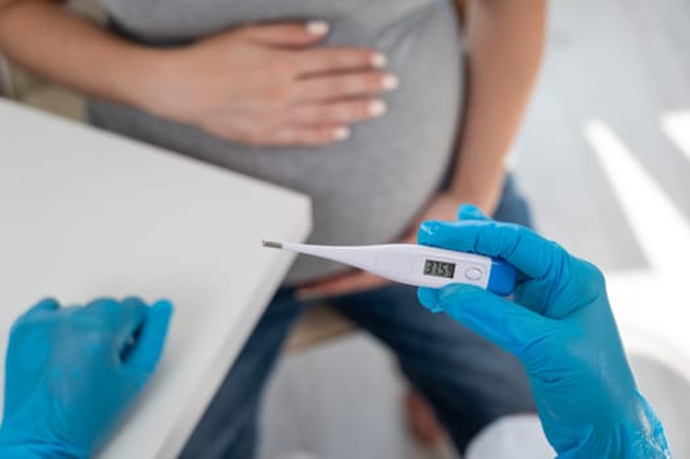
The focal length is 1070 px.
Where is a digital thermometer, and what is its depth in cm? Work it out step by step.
Pixel: (416, 265)
Edge pixels: (264, 244), (516, 276)
Apparent size = sqrt((516 - 264)**2 + (276 - 244)**2) = 254 px
Real size ~ 12.0 cm
Distance from the camera = focal length * real size / apparent size = 1070 * 12.0 / 254 = 50.6 cm
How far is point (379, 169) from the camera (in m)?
0.689
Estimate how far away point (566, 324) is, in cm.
50.9
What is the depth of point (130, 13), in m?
0.660
